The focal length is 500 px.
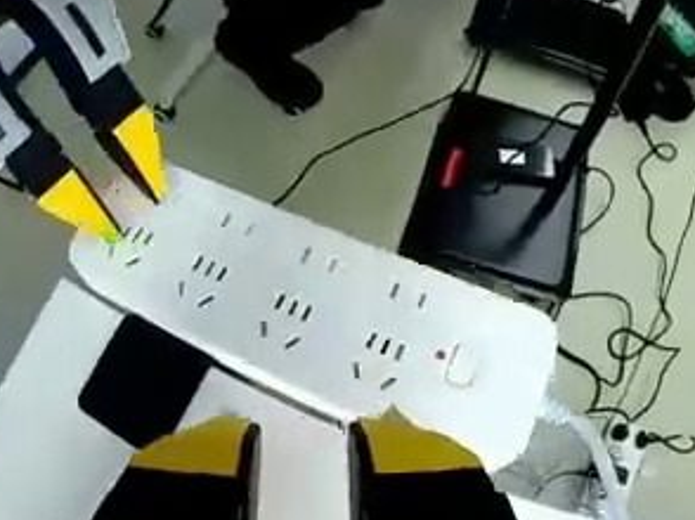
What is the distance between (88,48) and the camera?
0.538 feet

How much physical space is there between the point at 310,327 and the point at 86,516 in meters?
0.14

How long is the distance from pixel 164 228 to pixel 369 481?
173 millimetres

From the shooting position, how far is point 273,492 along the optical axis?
0.19m

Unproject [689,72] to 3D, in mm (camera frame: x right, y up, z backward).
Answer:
(874, 430, -963)

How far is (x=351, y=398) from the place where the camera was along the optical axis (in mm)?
194

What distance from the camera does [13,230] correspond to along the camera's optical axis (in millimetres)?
1084

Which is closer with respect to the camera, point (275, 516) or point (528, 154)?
point (275, 516)

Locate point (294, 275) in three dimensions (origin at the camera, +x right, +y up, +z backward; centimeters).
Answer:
(-2.3, -0.7, -21.6)

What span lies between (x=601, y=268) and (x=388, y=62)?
0.75 m

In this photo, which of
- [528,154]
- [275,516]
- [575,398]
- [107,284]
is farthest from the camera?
[528,154]

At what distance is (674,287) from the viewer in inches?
38.58

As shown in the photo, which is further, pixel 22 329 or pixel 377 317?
pixel 22 329

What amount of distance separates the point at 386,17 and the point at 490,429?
4.413 ft

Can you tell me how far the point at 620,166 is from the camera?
1.09 m

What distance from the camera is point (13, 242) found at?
3.520 feet

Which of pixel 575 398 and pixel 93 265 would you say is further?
pixel 575 398

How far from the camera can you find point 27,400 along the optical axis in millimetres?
205

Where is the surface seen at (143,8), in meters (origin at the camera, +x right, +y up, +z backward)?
(-0.661, 0.809, -1.361)

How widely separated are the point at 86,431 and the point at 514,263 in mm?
881

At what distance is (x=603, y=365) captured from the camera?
0.93m

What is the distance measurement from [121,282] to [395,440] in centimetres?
16.1

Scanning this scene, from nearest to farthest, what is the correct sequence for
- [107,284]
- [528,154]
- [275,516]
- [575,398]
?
1. [275,516]
2. [107,284]
3. [575,398]
4. [528,154]
